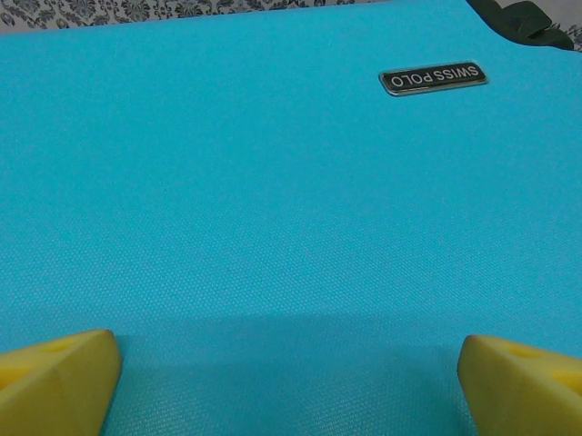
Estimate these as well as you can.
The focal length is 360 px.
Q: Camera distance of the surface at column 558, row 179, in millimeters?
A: 143
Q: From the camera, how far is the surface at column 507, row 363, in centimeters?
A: 7.6
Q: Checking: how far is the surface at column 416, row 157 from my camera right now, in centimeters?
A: 14.5
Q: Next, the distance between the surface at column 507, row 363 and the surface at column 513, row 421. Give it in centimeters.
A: 1.1
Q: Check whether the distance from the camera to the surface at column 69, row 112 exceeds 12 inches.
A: No.
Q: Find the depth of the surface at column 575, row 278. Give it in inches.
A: 4.8
